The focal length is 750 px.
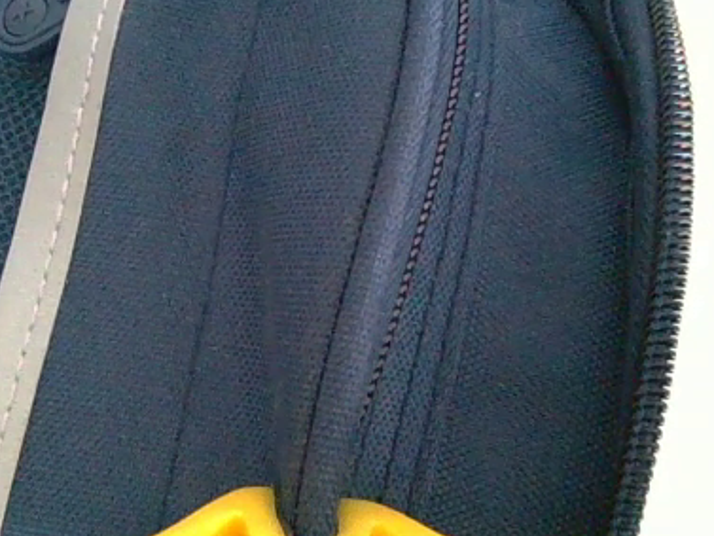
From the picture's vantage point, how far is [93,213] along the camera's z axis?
12.0 cm

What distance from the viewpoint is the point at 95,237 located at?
119mm

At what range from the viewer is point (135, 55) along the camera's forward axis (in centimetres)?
12.4

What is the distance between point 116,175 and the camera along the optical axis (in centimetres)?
12.1

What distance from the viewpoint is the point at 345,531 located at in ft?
0.266

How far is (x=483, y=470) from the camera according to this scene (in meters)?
0.106

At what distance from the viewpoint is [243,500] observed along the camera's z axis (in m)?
0.087
